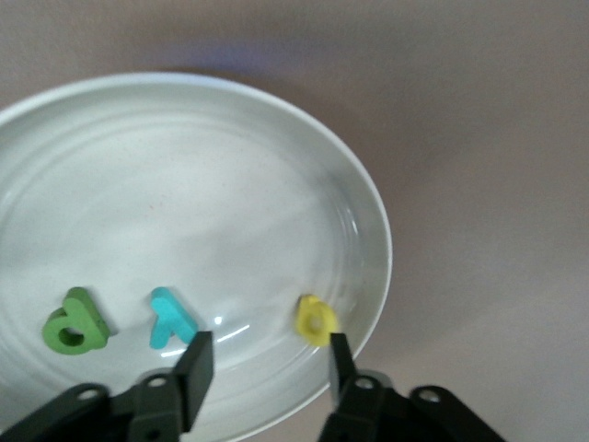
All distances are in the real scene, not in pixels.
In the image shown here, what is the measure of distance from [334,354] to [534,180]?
17.1cm

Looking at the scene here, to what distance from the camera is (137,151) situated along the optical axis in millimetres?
141

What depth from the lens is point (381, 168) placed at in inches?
7.21

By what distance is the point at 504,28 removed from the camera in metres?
0.17

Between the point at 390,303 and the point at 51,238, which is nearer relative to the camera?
the point at 51,238

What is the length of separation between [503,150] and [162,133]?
18.0 cm

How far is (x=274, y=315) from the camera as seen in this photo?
7.85 inches

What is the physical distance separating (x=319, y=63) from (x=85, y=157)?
102mm

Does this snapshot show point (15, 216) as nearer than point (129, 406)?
No

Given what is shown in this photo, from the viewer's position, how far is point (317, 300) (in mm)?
194

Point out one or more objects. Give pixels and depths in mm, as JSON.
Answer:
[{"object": "beige plate", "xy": [184, 156], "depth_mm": 147}]

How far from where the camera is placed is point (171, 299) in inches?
6.86

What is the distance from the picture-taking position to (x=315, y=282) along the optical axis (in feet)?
0.64

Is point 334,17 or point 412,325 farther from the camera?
point 412,325

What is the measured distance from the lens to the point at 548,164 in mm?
213

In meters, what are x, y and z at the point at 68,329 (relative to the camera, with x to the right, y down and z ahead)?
(-0.109, 0.051, 0.169)

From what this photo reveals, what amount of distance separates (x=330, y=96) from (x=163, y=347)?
148 millimetres

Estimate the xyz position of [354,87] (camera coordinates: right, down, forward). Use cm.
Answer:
(2.6, -6.1, 16.1)
